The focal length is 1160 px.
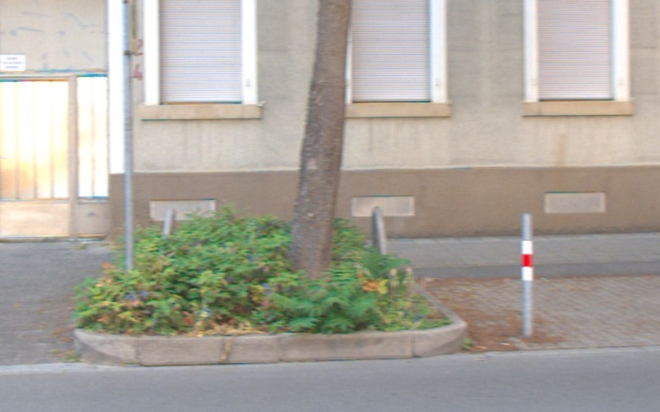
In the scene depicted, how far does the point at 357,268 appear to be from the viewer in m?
9.41

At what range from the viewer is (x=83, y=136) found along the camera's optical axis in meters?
15.5

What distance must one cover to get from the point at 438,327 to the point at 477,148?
6.90m

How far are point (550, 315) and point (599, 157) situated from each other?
5823 millimetres

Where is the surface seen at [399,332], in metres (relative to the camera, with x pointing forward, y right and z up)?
(8.66, 0.52, -0.90)

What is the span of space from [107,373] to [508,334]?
10.5 feet

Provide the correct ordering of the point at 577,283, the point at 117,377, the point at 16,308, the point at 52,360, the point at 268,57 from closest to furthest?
the point at 117,377, the point at 52,360, the point at 16,308, the point at 577,283, the point at 268,57

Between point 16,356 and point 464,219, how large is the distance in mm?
7823

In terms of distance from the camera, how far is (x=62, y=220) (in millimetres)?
15451

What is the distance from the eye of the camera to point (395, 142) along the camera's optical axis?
15.3 m

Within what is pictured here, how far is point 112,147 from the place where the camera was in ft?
50.4

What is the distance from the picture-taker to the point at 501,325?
31.4 feet

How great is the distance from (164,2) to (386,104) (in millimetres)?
3170

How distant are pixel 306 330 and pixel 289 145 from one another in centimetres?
663

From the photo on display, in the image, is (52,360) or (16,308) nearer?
(52,360)

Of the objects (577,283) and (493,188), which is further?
(493,188)

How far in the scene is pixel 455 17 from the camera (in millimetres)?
15219

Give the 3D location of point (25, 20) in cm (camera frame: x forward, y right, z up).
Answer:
(1535, -404, 235)

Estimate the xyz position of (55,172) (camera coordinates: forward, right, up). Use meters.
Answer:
(15.49, -3.66, 0.44)

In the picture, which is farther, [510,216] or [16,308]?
[510,216]

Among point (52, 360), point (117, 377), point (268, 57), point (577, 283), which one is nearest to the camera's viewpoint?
point (117, 377)

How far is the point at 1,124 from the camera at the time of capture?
50.4ft

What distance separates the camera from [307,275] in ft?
29.8
